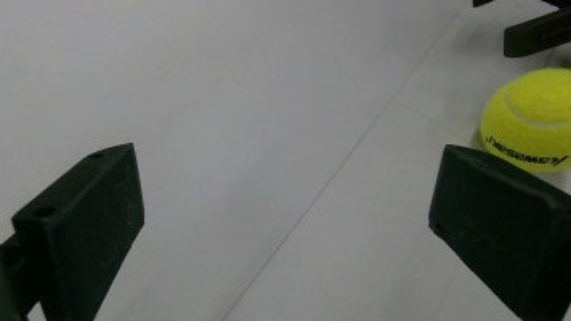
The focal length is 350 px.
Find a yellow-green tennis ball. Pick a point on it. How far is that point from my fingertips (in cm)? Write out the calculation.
Where the fingertips would meet: pixel (279, 177), depth ≈ 10.8 cm
Yellow-green tennis ball: pixel (541, 125), depth ≈ 20.6 cm
Forward = object depth - fingertip depth = 20.6 - 10.8 = 9.8 cm
Right of the fingertips ≈ 16.0 cm
Down from the fingertips ≈ -3.5 cm
Straight-line distance = √(forward² + right² + down²) = √(9.8² + 16.0² + (-3.5)²) = 19.1 cm
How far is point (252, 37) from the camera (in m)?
0.291
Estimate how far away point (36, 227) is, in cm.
6.2
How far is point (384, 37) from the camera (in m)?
0.313
